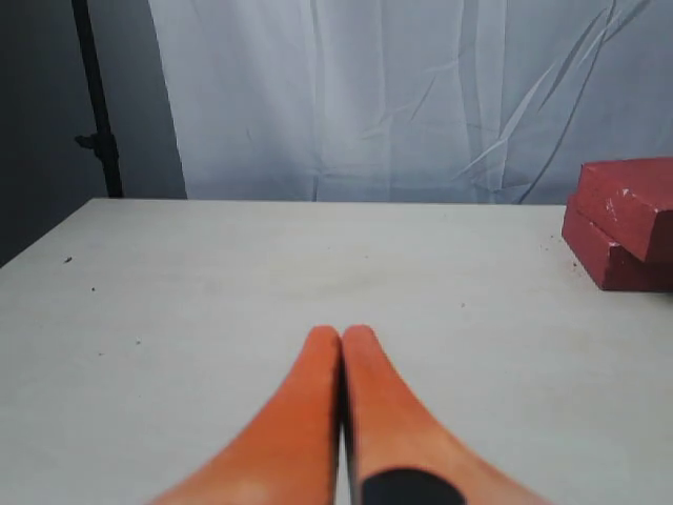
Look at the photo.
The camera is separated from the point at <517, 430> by 0.35 meters.
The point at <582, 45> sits 0.65 meters from the camera.
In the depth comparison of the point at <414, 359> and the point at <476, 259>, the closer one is the point at <414, 359>.
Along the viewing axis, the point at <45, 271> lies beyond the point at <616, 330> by 0.12 meters.
